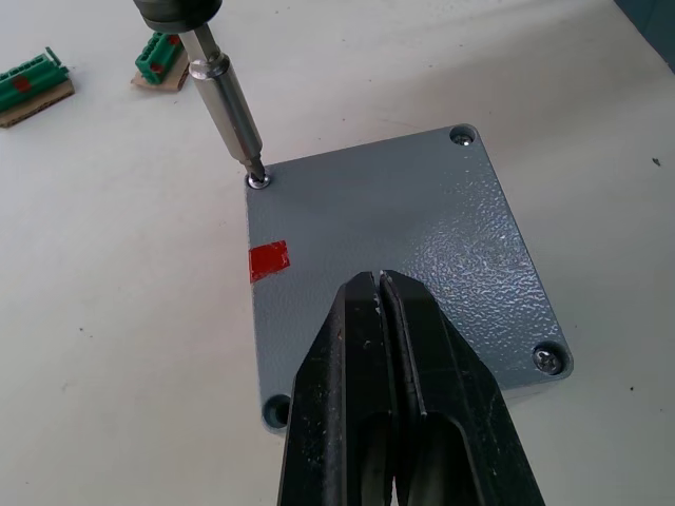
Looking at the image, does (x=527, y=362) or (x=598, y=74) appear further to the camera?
(x=598, y=74)

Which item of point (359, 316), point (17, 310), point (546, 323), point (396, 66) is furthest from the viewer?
point (396, 66)

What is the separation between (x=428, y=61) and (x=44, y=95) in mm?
213

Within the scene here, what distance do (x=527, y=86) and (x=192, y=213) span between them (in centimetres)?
16.8

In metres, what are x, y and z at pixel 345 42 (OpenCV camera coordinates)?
(0.004, -0.114, 0.226)

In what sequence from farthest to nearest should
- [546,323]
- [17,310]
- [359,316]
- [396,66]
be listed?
[396,66], [17,310], [546,323], [359,316]

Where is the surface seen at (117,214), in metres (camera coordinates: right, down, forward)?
(-0.102, -0.017, 0.191)

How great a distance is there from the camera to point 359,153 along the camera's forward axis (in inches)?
5.02

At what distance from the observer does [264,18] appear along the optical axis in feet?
0.807

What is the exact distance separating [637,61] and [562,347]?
0.594 feet

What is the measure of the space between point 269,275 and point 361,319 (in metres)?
0.043

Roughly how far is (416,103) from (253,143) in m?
0.111

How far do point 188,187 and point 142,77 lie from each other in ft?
0.274

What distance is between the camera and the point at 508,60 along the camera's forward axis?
0.207 metres

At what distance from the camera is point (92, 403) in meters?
0.152

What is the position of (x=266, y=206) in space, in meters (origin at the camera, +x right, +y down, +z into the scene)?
(-0.021, -0.013, 0.121)

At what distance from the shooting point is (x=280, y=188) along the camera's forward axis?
12.4 centimetres

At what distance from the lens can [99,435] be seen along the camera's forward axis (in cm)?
14.6

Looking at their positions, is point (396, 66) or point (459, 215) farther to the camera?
point (396, 66)

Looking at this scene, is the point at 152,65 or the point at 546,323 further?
the point at 152,65

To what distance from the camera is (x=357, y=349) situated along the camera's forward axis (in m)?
0.066

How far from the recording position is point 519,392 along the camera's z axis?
3.77 inches

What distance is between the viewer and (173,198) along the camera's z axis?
19.1 cm
